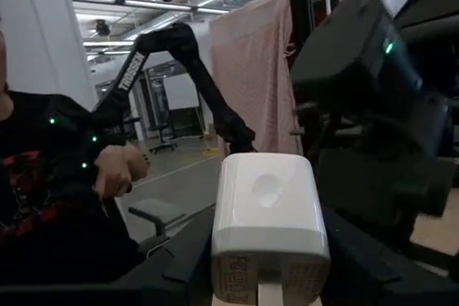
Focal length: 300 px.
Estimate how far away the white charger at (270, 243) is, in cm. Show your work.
True size ~ 3.1 cm
Edges: (212, 243), (327, 243)
Size in pixels = 327 - 212 = 115 px
Depth = focal length * true size / size in pixels = 300 * 3.1 / 115 = 8.1 cm
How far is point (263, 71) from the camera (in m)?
2.464
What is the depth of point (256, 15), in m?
2.383
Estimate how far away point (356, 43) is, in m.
0.184
